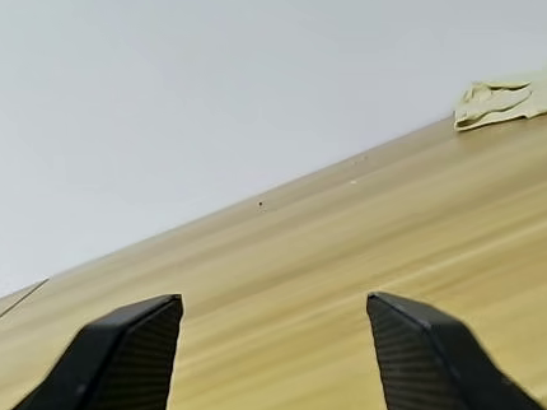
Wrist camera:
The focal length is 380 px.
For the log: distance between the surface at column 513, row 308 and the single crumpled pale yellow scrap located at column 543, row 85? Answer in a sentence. It comes to 480 mm.
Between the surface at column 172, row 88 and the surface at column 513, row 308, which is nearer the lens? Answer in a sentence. Pretty sure it's the surface at column 513, row 308.
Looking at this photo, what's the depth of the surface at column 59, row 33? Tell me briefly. 530 mm, roughly.
